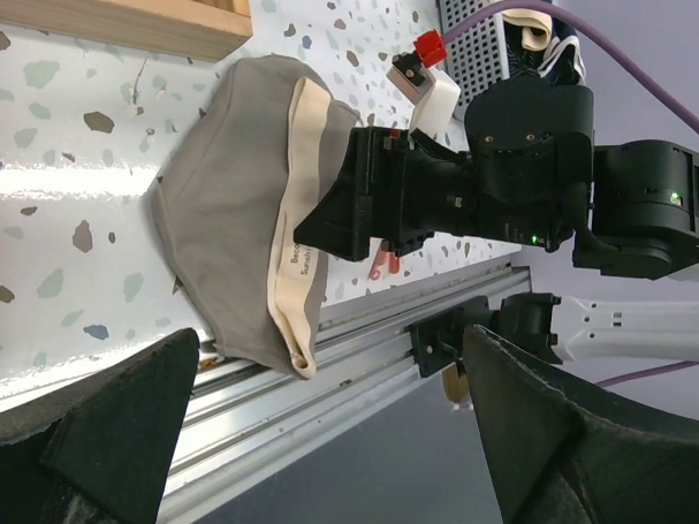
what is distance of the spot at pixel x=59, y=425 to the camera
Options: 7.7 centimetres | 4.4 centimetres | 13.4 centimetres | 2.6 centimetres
7.7 centimetres
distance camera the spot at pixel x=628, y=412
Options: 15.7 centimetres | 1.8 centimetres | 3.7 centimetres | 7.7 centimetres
7.7 centimetres
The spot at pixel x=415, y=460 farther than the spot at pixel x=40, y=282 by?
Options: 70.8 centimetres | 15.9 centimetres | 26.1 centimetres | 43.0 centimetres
26.1 centimetres
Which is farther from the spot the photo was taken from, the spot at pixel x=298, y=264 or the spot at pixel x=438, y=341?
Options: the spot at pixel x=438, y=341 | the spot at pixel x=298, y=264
the spot at pixel x=438, y=341
